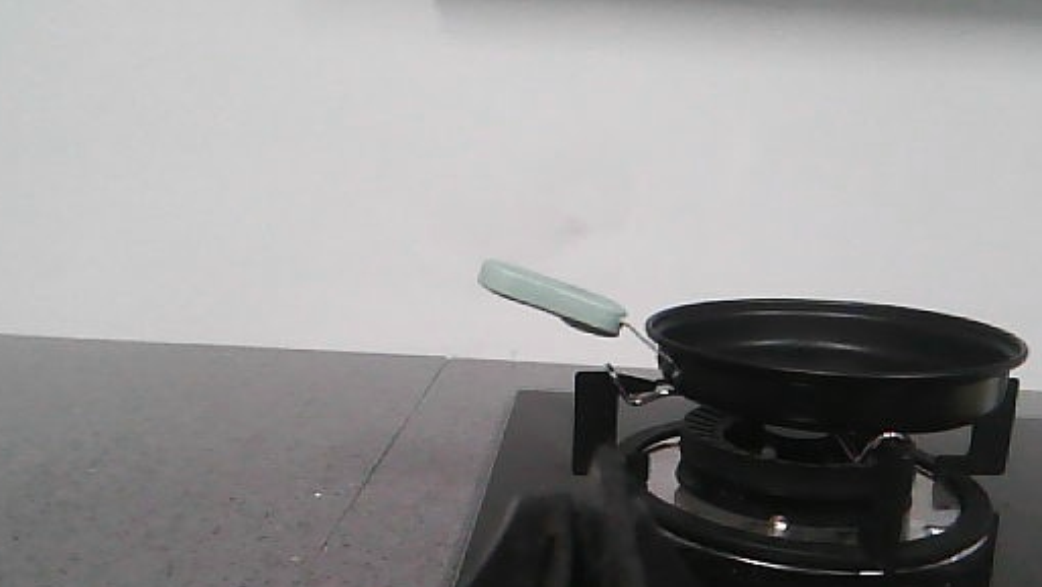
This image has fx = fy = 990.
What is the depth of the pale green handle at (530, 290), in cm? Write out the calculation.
Actual span ≈ 6.3 cm
Edges: (479, 273), (623, 323)
Span in the image = √((623 - 479)² + (323 - 273)²) = 152 px
Distance from the camera = focal length · actual span / span in the image = 990 · 6.3 / 152 = 41.0 cm
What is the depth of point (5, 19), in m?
0.693
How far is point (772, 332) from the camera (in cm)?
52.5
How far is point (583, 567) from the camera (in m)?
0.111
